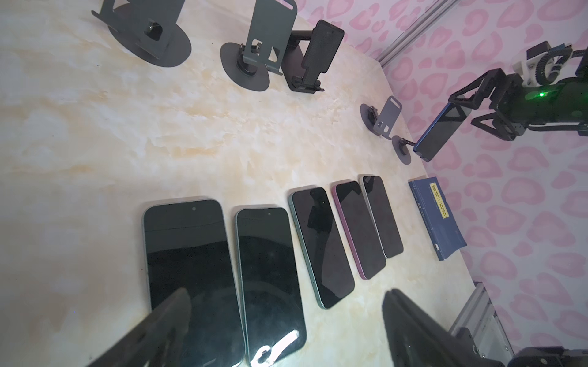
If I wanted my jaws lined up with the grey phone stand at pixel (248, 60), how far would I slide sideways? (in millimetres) left: 48
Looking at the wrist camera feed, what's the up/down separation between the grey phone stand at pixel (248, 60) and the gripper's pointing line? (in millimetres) up: 102
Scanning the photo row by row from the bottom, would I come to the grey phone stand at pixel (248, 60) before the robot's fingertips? no
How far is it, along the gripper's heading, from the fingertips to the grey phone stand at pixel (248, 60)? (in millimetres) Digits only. 259
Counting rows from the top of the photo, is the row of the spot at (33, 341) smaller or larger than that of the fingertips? larger
